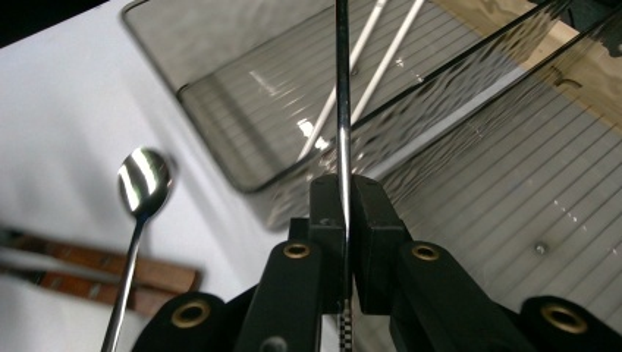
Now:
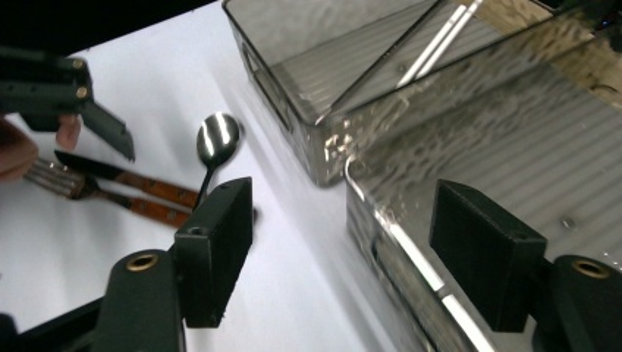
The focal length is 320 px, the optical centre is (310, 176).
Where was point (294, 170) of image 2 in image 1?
[240, 213]
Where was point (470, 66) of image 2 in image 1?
[430, 88]
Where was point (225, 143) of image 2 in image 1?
[151, 191]
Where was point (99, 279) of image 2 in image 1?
out of view
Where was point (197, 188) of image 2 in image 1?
[124, 248]
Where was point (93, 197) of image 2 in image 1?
out of view
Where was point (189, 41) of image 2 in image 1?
[98, 49]
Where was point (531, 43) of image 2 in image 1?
[497, 47]
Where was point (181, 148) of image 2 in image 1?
[97, 195]
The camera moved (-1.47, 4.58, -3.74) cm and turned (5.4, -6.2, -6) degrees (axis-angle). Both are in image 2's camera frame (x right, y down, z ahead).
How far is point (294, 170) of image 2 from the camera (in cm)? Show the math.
Match in image 1: (240, 213)
Lens distortion: small
Without the rotation = (240, 213) rotated by (-5.4, 6.2, 6) degrees = (270, 237)
Shift in y = 237 - 170 = 67 px
Pixels from centre = 237 - 176 = 61 px
Depth = (focal length · move down - pixels from centre · move ahead) / shift = (320 · 4.58 - 61 · (-3.74)) / 67 = (1465.6 - (-228.14)) / 67 = 1693.74 / 67 = 25.3 cm
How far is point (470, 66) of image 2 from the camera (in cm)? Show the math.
Match in image 1: (430, 88)
Lens distortion: small
Without the rotation = (430, 88) rotated by (-5.4, 6.2, 6) degrees = (476, 131)
Shift in y = 131 - 66 = 65 px
Pixels from centre = 131 - 176 = -45 px
Depth = (focal length · move down - pixels from centre · move ahead) / shift = (320 · 4.58 - (-45) · (-3.74)) / 65 = (1465.6 - 168.3) / 65 = 1297.3 / 65 = 20.0 cm
